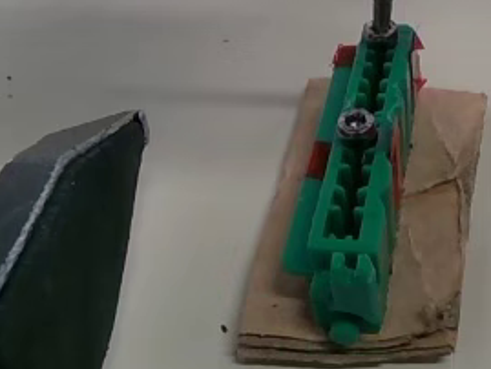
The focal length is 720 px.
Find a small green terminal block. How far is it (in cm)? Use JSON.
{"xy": [344, 229], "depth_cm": 8.5}
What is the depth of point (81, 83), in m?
0.12
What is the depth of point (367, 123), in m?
0.09
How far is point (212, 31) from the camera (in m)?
0.13
